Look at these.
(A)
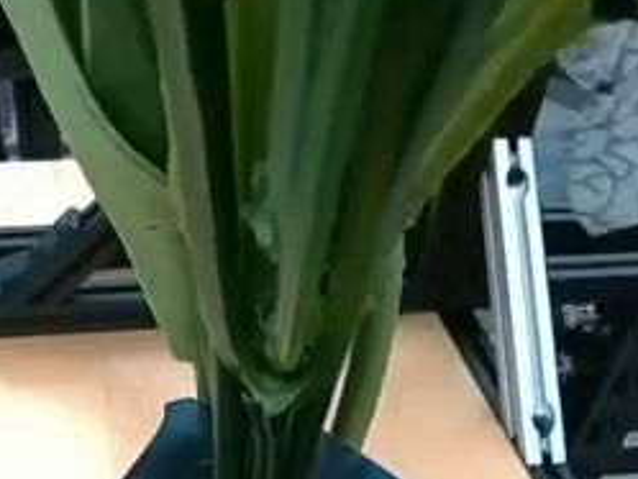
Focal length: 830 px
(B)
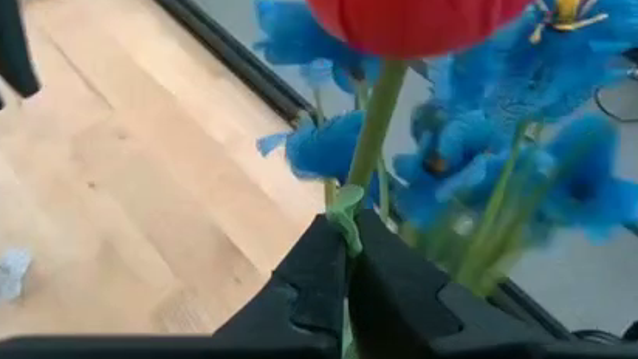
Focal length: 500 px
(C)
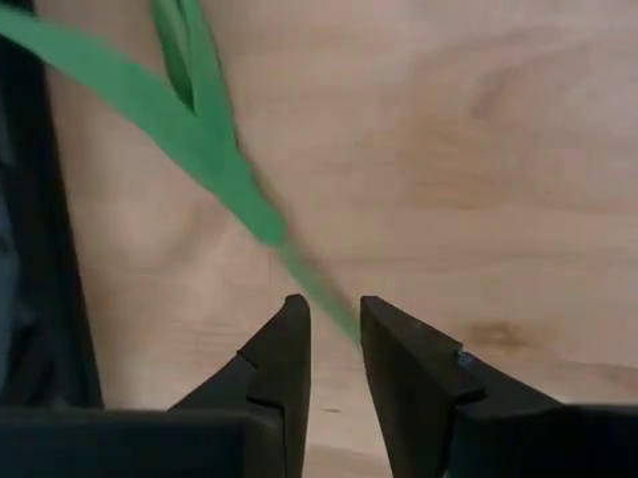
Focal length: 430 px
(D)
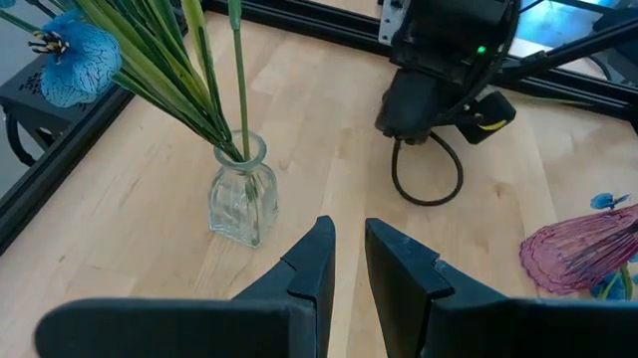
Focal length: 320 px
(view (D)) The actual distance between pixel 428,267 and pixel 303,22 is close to 53.0 centimetres.
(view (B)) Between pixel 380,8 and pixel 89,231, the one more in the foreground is pixel 380,8.
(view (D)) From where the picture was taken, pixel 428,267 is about 6.9 centimetres away.
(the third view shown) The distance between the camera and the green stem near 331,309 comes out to 17.0 centimetres.
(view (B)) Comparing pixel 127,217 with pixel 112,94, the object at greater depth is pixel 112,94.
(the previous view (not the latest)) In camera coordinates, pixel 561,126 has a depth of 13.5 centimetres.
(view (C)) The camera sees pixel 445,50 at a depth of 13.5 centimetres.
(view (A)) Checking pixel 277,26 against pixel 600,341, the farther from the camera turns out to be pixel 600,341.
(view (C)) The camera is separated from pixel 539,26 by 12.8 centimetres.
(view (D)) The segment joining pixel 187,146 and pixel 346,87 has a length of 23.5 centimetres.
